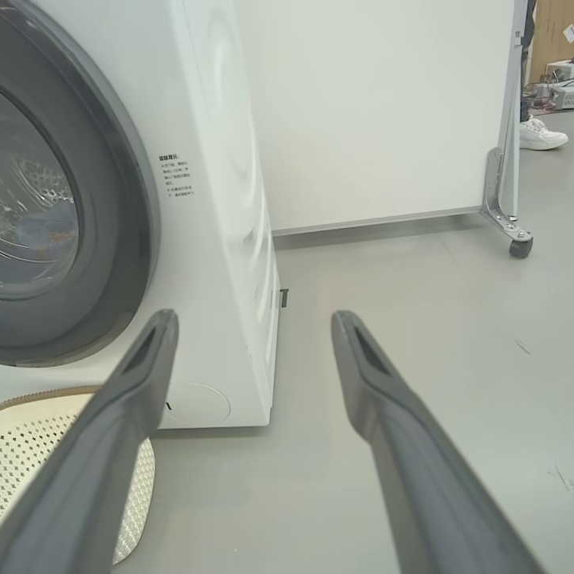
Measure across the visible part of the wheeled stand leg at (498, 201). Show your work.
True span ≈ 26.1 cm
Opposite edges: (486, 165), (518, 257)
Apparent span = sqrt((518 - 486)^2 + (257 - 165)^2) = 97 px
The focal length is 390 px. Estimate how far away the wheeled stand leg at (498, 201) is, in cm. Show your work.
Distance = focal length * true span / apparent span = 390 * 26.1 / 97 = 104.9 cm
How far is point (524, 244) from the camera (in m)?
0.946
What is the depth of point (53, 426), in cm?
65.6
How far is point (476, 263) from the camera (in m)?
0.990
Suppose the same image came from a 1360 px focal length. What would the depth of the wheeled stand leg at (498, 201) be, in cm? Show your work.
Distance = focal length * true span / apparent span = 1360 * 26.1 / 97 = 365.9 cm
